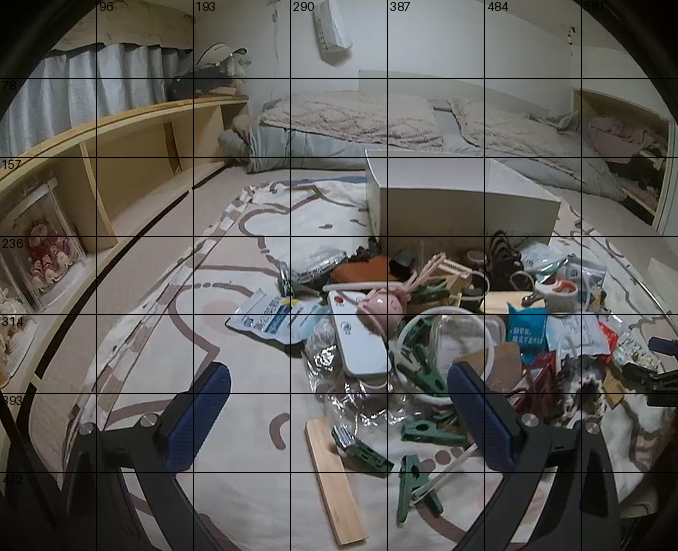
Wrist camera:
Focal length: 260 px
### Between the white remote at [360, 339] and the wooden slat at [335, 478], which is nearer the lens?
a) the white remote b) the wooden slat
b) the wooden slat

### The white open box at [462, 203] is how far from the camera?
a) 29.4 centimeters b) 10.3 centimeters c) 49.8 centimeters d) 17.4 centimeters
a) 29.4 centimeters

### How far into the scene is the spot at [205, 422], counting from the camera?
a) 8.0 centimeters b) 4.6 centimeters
a) 8.0 centimeters

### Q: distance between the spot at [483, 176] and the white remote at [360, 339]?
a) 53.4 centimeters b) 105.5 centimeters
a) 53.4 centimeters

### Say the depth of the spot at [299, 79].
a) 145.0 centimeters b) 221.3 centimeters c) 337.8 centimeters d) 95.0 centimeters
d) 95.0 centimeters

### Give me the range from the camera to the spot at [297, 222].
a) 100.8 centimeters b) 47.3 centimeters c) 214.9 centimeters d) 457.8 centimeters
b) 47.3 centimeters

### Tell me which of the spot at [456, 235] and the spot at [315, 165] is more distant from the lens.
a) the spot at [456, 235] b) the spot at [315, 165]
b) the spot at [315, 165]

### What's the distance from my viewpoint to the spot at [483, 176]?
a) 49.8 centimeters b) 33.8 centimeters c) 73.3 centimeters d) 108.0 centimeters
a) 49.8 centimeters

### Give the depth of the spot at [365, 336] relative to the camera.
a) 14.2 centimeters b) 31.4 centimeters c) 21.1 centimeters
c) 21.1 centimeters

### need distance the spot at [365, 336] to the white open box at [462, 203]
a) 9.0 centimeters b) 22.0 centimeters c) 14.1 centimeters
b) 22.0 centimeters

